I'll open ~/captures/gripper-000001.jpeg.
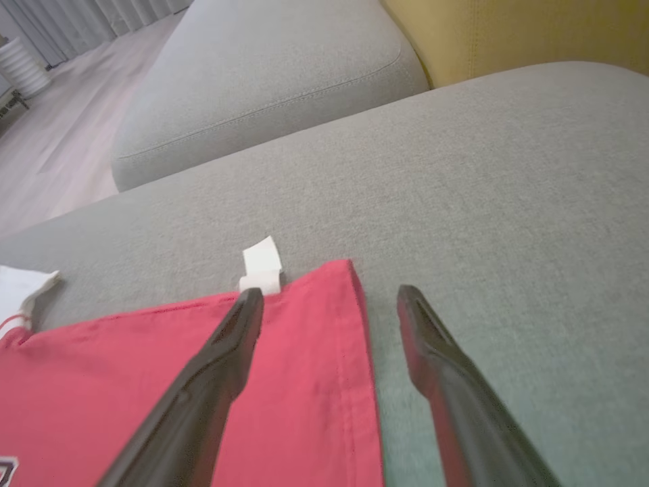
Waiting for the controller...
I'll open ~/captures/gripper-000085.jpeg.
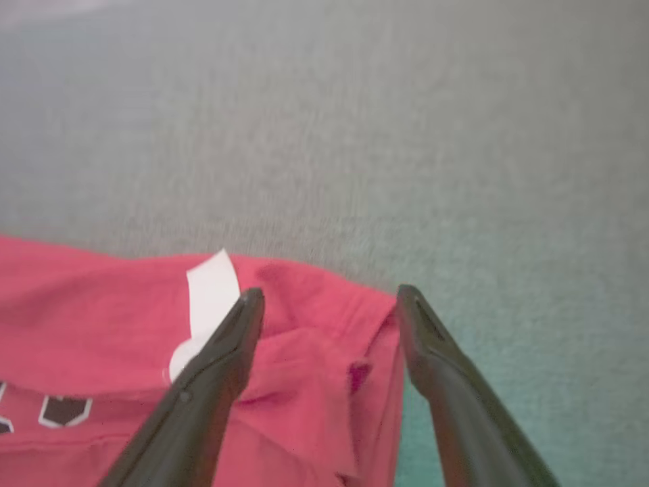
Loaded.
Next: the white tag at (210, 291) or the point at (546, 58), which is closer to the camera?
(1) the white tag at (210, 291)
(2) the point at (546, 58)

1

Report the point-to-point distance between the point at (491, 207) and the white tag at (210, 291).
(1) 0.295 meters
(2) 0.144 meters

2

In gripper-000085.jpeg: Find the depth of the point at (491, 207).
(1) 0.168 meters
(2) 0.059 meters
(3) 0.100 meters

1

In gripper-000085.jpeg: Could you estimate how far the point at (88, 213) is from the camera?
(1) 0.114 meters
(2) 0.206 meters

2

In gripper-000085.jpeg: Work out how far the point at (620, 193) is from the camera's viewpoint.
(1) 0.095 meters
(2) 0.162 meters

2

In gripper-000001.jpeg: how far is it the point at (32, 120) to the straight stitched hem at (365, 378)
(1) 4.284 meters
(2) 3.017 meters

2

